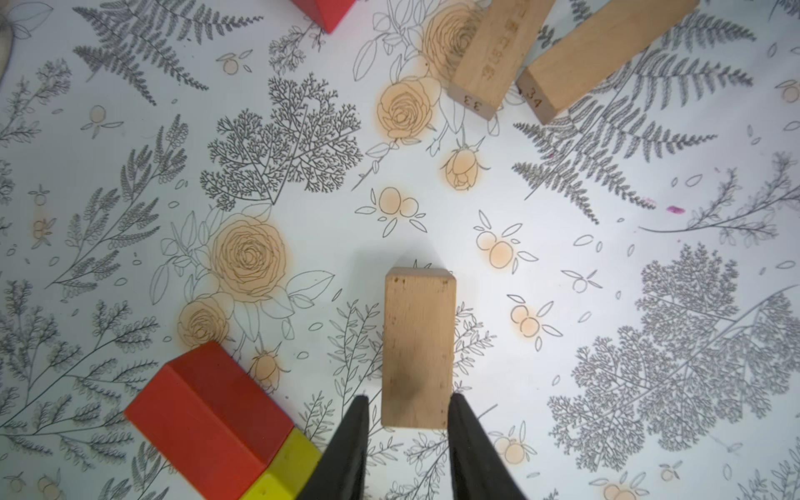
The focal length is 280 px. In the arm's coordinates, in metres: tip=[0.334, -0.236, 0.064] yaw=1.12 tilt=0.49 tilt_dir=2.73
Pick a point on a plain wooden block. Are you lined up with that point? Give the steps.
Plain wooden block: pixel (419, 346)
Where the gripper would land: (405, 382)
Offset right in the picture ≈ 0.006 m
Offset up in the picture ≈ 0.014 m
Picture right, in the arm's axes = (cos(yaw), sin(yaw)) = (cos(1.12), sin(1.12)) = (0.436, 0.900)
Picture up, in the arm's axes = (-sin(yaw), cos(yaw)) = (-0.900, 0.436)
Move = offset right * picture right + offset up * picture up = 0.006 * (0.436, 0.900) + 0.014 * (-0.900, 0.436) = (-0.010, 0.012) m
Target = tip + move = (0.334, -0.236) + (-0.010, 0.012) = (0.324, -0.224) m
Distance to move = sqrt((-0.010)^2 + 0.012^2) = 0.016 m
Lined up (within 0.02 m)? 0.016 < 0.02, so yes
